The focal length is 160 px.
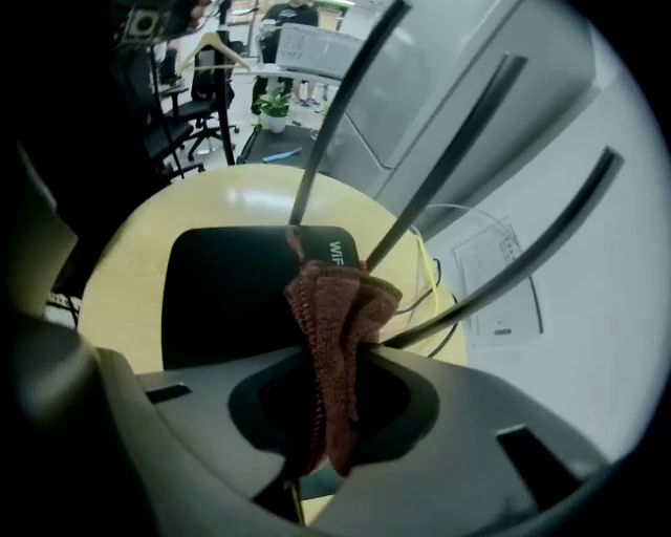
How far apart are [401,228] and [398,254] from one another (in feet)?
0.420

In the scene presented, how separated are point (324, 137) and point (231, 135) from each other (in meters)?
2.050

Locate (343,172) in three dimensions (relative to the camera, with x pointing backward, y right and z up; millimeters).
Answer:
(-568, 29, 364)

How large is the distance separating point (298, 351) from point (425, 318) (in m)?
0.184

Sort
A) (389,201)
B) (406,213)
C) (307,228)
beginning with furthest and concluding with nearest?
(389,201), (307,228), (406,213)

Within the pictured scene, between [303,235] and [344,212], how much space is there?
0.372 feet

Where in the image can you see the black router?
(225, 299)

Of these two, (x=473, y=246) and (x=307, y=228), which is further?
(x=473, y=246)

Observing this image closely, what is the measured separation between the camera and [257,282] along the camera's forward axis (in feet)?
0.403

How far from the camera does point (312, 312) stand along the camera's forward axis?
9.4cm

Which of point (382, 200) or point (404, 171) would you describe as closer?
point (404, 171)

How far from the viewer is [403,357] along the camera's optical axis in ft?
0.244

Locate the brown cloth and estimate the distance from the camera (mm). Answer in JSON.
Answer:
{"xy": [338, 309], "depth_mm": 95}

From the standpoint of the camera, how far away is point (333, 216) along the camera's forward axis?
22.8cm

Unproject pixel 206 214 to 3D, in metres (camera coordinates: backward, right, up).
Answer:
(-0.168, -0.171, 0.067)

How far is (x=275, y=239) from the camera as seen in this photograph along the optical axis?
13.6 centimetres

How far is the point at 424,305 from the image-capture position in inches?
7.94

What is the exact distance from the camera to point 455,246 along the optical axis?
46.7 cm

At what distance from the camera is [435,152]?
337 millimetres
